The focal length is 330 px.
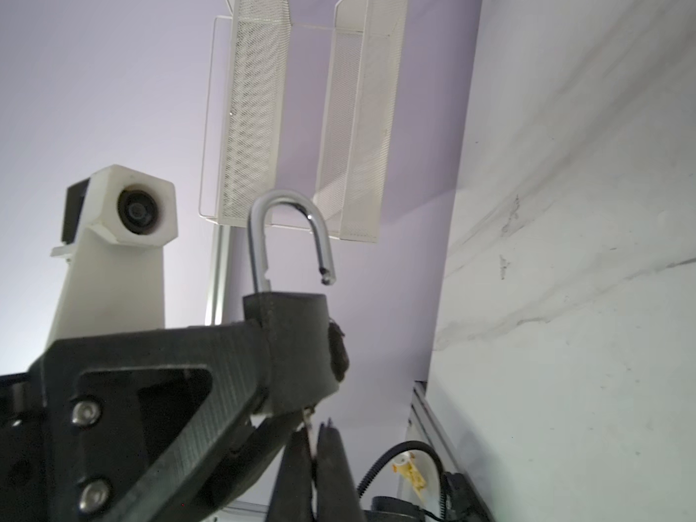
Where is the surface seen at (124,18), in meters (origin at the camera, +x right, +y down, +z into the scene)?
(-0.392, -0.398, 0.535)

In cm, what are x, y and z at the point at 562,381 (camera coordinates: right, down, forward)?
(17.4, 9.3, 30.1)

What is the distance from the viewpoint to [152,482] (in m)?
0.078

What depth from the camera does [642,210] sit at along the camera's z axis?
0.816 feet

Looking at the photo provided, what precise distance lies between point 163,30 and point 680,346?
2.430 ft

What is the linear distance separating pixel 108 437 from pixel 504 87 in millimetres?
515

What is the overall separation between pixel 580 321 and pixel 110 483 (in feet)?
1.050

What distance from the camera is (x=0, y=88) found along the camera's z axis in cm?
52.7

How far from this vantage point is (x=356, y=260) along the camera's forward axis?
618 millimetres

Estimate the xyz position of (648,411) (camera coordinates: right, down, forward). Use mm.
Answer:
(182, 87, 230)

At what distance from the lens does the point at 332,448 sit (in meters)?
0.083

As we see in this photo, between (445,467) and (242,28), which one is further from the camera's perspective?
(445,467)

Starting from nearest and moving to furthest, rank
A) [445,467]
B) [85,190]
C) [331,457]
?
[331,457] < [85,190] < [445,467]

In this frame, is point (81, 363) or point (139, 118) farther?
point (139, 118)

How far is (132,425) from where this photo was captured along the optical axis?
98mm

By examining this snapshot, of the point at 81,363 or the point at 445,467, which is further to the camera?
the point at 445,467

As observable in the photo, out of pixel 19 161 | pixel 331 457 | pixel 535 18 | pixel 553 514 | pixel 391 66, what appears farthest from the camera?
pixel 19 161

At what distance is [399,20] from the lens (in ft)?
1.487

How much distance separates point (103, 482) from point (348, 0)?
56.8 cm

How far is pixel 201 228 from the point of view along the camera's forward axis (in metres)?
0.580

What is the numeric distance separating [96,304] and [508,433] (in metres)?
0.384

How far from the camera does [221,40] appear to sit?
0.547 m

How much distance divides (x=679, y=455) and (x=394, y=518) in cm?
21.8
